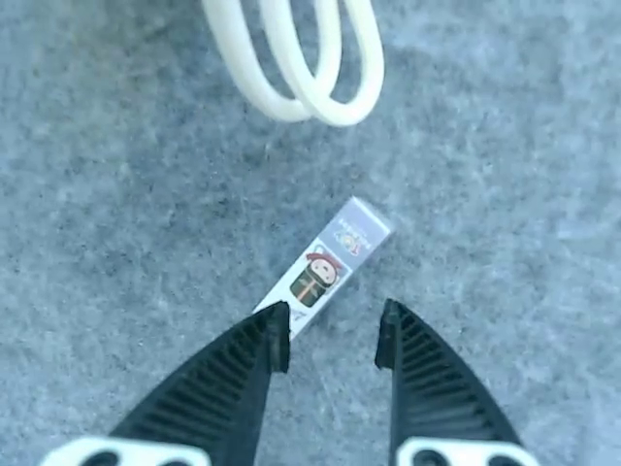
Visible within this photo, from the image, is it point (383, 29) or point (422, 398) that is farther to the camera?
point (383, 29)

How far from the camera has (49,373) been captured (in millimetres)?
189

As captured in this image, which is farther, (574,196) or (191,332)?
(191,332)

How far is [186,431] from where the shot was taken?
0.263ft

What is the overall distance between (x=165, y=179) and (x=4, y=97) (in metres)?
0.084

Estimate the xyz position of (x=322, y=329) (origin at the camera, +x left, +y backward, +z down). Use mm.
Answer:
(-1, -157, 34)

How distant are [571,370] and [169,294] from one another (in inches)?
5.62

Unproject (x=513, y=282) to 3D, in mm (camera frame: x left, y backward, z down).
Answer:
(-61, -140, 16)

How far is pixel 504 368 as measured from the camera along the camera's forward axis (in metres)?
0.142

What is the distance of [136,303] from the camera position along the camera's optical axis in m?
0.175

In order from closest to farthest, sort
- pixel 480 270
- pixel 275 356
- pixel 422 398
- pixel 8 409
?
pixel 422 398, pixel 275 356, pixel 480 270, pixel 8 409

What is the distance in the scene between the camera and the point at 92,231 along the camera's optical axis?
0.178m

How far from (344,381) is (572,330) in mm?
76

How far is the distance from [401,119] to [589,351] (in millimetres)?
94

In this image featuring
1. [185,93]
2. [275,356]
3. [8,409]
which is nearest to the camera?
[275,356]

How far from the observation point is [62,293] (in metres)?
0.184

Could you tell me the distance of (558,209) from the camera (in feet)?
0.442

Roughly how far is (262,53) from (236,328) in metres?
0.097

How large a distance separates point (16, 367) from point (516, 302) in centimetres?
20.7

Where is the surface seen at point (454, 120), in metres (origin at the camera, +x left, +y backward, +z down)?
(-0.043, -0.140, -0.036)

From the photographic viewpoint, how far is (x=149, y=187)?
0.557 feet

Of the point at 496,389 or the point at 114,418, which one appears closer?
the point at 496,389

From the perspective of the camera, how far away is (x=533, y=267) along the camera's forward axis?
13.8 centimetres
